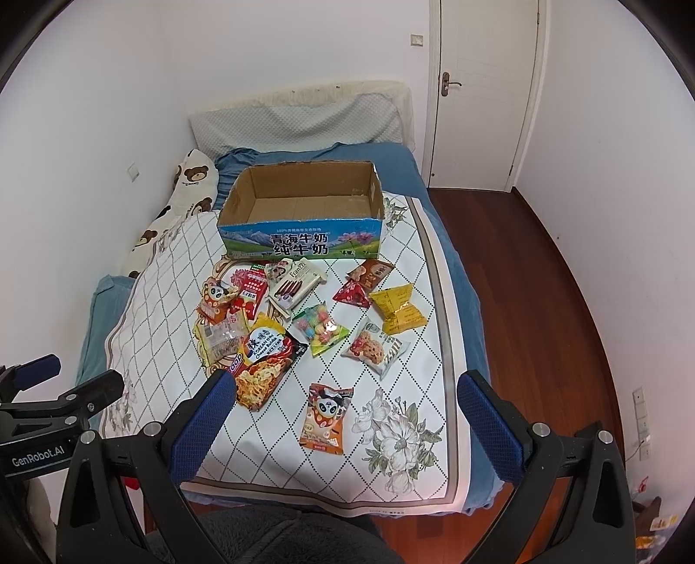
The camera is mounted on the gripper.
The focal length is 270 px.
Tell me how far into the scene the spot at (384, 373) sits, measured from the camera. (in cm) 41.2
Tell me how far into the scene the spot at (366, 144) sits, measured from the camera. (in cm) 157.7
Tell me how far into the scene the spot at (442, 499) sits, measured from the camera. (in cm) 32.6
Tell me how far into the scene the spot at (455, 184) sits, measured from the camera. (in cm) 196.1
Tell me how far into the scene the spot at (494, 362) sits, measured from the camera. (in cm) 115.4
Tell me how far into the scene the spot at (164, 401) sits, measured from the camera. (in cm) 41.2
